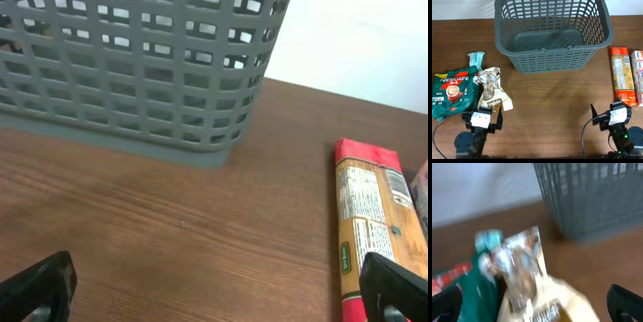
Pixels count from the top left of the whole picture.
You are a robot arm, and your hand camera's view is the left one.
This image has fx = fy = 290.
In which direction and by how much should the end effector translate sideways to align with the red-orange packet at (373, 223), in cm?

About 15.3 cm to the right.

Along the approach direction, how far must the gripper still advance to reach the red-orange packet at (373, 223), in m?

Around 0.163 m forward.

